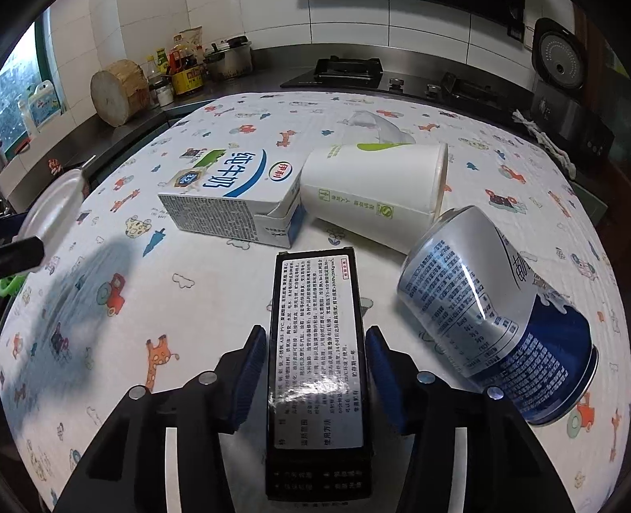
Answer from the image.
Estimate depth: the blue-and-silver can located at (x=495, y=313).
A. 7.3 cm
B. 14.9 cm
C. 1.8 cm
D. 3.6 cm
A.
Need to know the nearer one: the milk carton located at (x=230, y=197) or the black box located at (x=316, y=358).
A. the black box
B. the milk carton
A.
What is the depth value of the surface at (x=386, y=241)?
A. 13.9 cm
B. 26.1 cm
A.
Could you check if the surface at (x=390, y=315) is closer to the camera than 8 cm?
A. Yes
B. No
B.
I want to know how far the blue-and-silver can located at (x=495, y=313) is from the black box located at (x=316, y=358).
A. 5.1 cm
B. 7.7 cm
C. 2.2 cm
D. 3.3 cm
B.
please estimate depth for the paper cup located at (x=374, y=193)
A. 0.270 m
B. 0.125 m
B.
